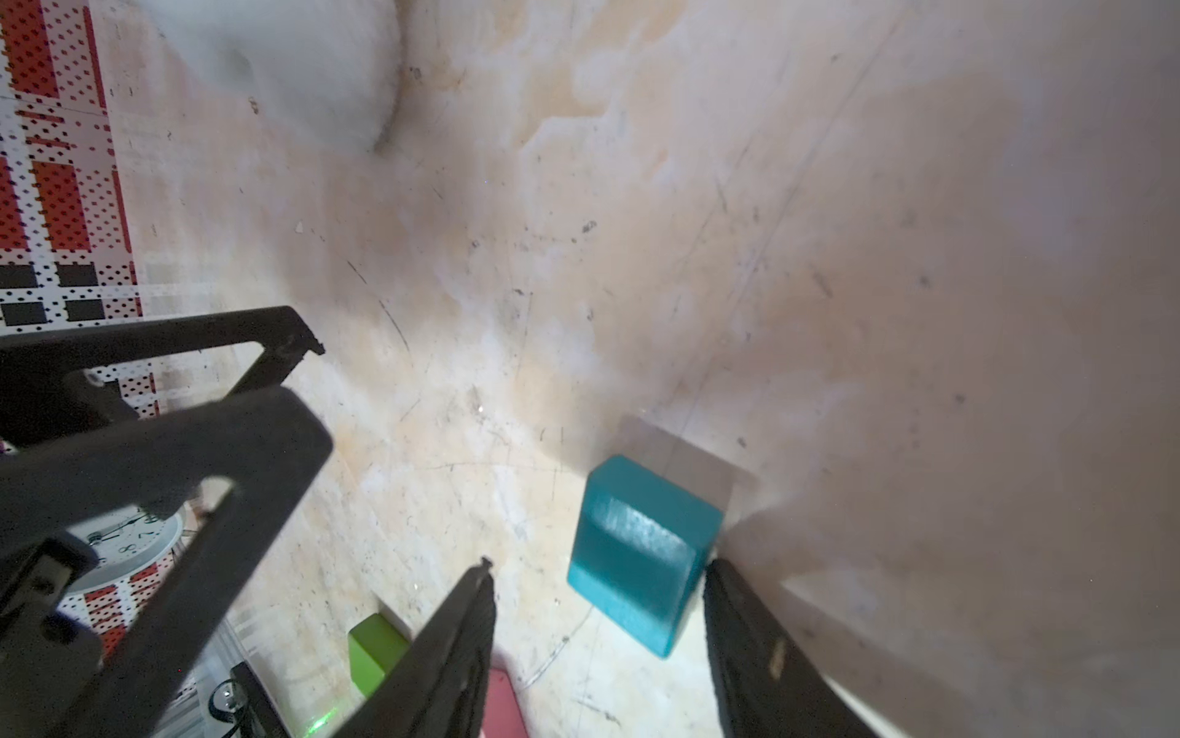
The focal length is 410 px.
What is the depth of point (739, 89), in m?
0.08
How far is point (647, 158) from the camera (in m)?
0.09
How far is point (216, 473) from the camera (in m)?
0.07
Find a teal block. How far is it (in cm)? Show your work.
Location: (649, 529)
Endpoints: (608, 616), (663, 479)
Apparent size = sqrt((663 - 608)^2 + (616 - 479)^2) = 148 px
Physical size ≈ 3.3 cm
Depth = focal length * physical size / apparent size = 410 * 3.3 / 148 = 9.1 cm
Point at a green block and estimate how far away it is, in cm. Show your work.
Location: (378, 647)
Endpoints: (351, 673), (394, 628)
Apparent size = sqrt((394 - 351)^2 + (673 - 628)^2) = 62 px
Physical size ≈ 2.8 cm
Depth = focal length * physical size / apparent size = 410 * 2.8 / 62 = 18.5 cm
